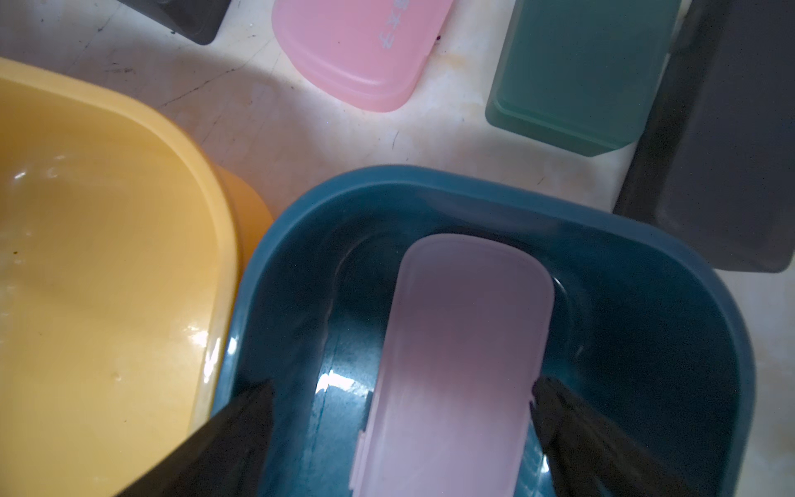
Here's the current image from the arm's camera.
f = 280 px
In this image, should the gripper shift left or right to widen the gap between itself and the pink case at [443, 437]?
left
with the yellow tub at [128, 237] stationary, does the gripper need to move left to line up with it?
yes
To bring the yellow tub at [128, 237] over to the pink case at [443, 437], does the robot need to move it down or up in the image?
down
